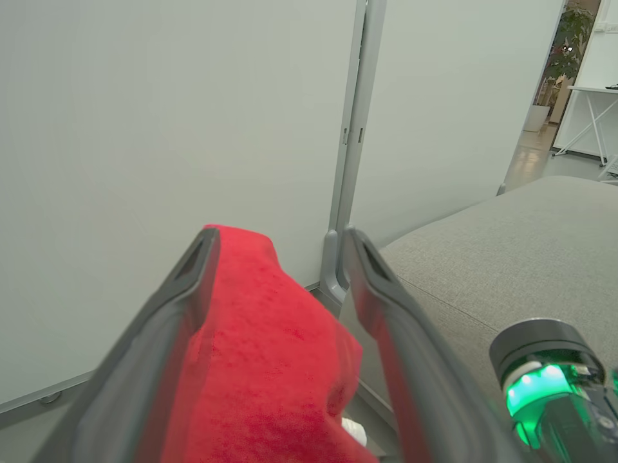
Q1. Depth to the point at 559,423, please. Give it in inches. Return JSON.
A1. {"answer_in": 4.9}

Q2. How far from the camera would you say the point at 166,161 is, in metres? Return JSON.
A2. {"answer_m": 0.481}

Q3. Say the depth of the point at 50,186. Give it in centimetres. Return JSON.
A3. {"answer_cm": 38.9}

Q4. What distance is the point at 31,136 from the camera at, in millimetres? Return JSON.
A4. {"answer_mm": 352}

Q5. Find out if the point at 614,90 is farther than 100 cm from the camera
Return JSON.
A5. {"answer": true}

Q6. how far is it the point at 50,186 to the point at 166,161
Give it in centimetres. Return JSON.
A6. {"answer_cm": 16.5}

